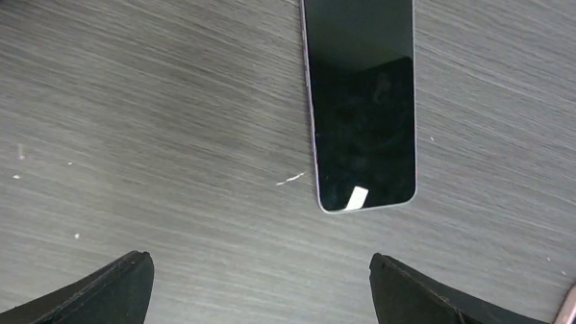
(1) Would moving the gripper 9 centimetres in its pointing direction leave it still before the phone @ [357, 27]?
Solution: yes
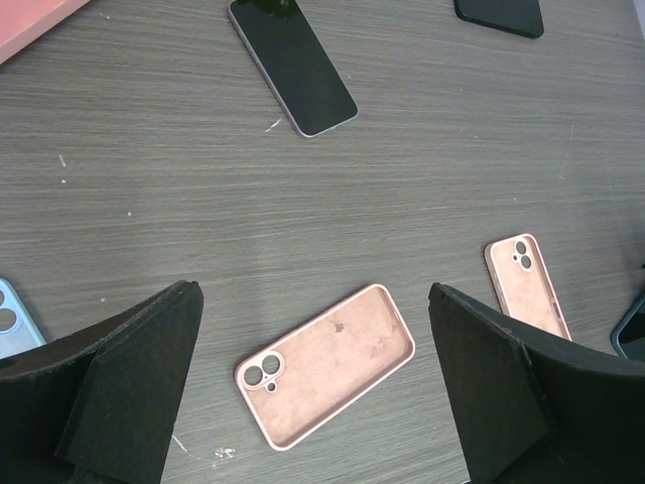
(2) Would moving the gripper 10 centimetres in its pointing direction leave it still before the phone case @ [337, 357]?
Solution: no
